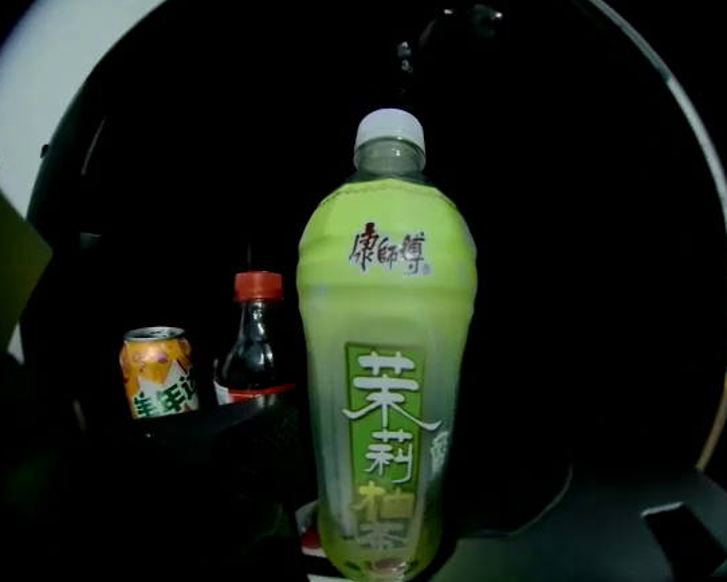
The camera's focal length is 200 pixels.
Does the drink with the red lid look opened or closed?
It looks closed, with its cap on.

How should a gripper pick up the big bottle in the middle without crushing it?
Gently, around its body, keeping it upright

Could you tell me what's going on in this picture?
Three drinks stand in a dark setting: a large green bottle with Chinese writing in front, with a red-capped bottle of dark drink and an orange can to its left. Much of the background is black, and dark shapes hide the lower parts of the two drinks on the left.

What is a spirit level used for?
It is used to check whether a surface is perfectly horizontal or vertical.

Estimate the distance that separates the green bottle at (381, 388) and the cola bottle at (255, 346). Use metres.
around 0.078 metres

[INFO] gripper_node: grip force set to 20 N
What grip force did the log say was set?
The grip force was set to 20 N.

